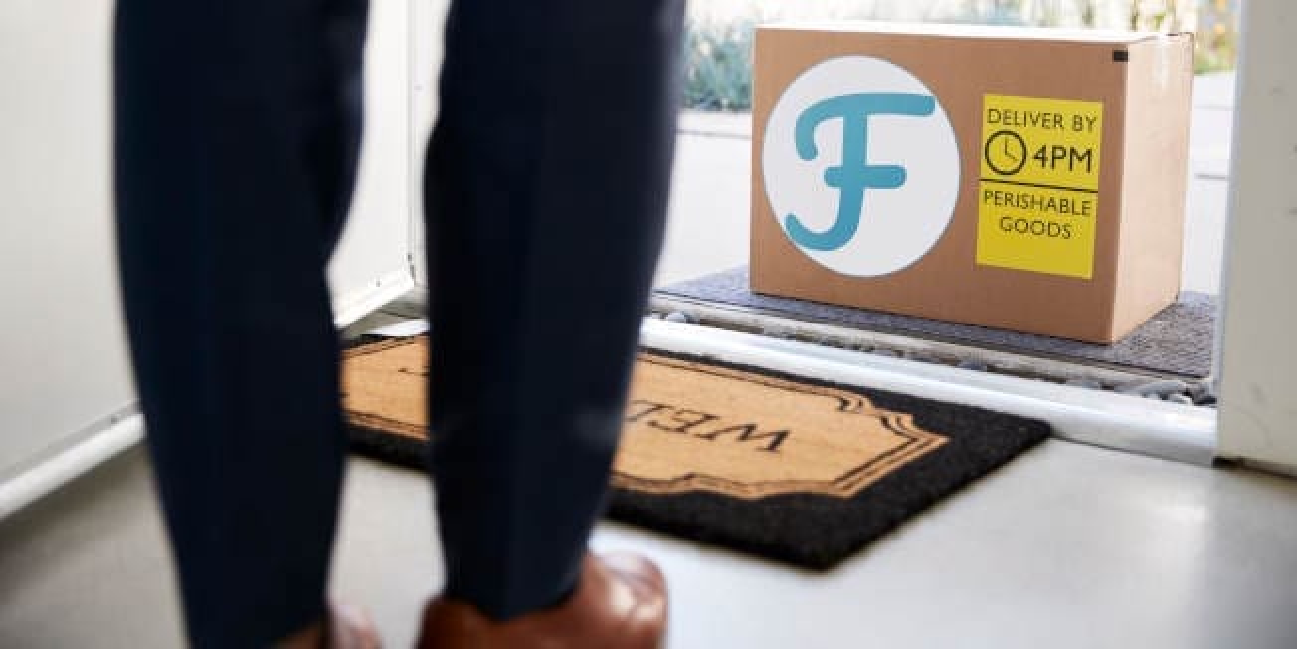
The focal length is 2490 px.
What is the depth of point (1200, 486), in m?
2.27
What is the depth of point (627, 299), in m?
1.71
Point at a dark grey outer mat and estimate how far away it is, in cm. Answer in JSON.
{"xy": [1136, 351], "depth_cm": 272.0}
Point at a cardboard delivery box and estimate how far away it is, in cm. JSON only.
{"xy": [971, 172], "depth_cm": 279.6}
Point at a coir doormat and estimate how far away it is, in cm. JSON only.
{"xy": [737, 450], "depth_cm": 230.7}
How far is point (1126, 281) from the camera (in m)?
2.77
